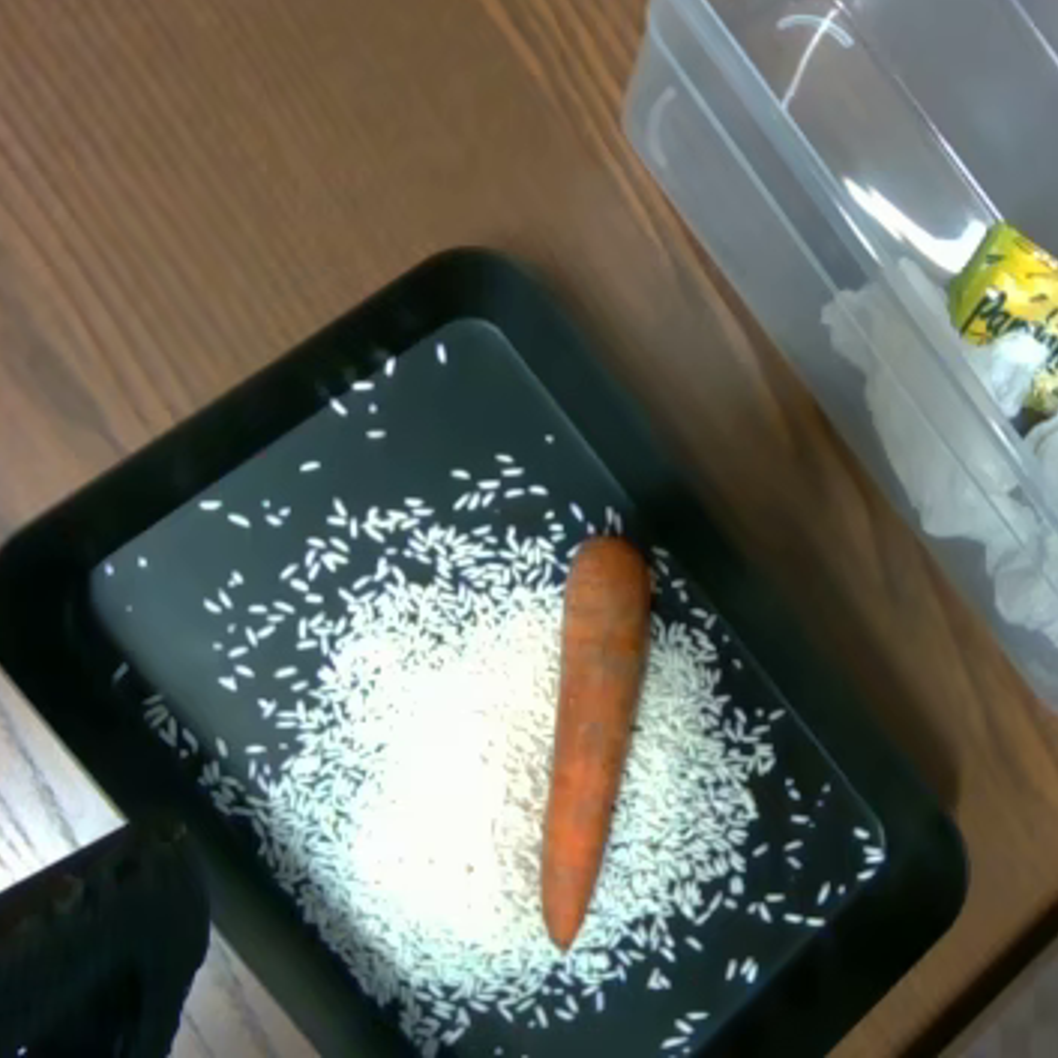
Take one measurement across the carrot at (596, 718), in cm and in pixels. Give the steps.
Physical size ~ 12.8 cm
Edges: (577, 934), (613, 537)
Size in pixels = sqrt((613 - 577)**2 + (934 - 537)**2) = 399 px
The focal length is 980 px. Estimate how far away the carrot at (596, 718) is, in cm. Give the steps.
Distance = focal length * physical size / size in pixels = 980 * 12.8 / 399 = 31.4 cm
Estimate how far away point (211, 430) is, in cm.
29.0
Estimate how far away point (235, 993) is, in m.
0.294
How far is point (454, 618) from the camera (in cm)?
32.3
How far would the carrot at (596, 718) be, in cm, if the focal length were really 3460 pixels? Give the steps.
Distance = focal length * physical size / size in pixels = 3460 * 12.8 / 399 = 111.0 cm
